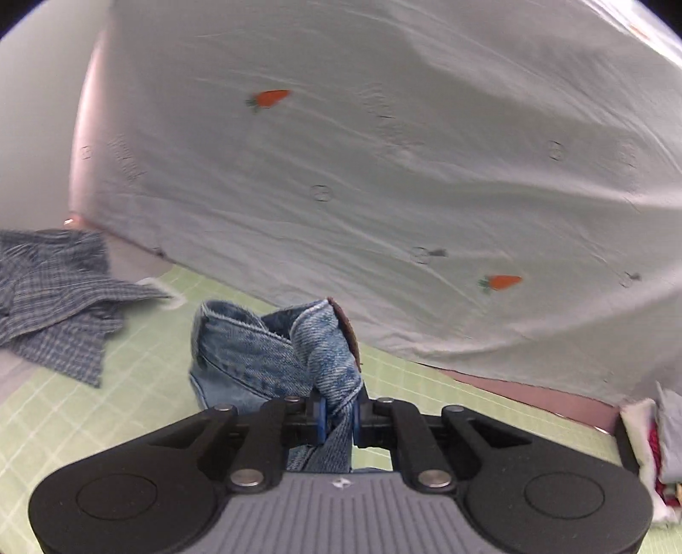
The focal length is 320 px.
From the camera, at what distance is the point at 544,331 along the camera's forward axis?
19.34 inches

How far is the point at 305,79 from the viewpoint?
0.364 m

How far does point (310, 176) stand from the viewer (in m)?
0.467

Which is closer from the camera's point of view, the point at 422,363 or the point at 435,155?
the point at 435,155

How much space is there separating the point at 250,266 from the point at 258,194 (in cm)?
12.8

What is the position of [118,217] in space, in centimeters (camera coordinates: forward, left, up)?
(52.5, 46.0, 19.5)

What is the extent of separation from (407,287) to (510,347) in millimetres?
226

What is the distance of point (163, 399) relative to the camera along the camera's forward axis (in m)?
0.304

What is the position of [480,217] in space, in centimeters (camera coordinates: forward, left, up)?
(43.0, -21.1, 14.0)

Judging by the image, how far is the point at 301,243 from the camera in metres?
0.527

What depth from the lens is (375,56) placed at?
32.7 cm

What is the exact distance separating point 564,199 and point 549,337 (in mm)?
261

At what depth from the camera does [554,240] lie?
1.351 ft

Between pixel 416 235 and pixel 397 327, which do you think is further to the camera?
pixel 397 327

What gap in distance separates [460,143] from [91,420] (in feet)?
1.855

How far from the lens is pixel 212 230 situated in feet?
1.747

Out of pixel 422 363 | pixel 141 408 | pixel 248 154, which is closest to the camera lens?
pixel 141 408
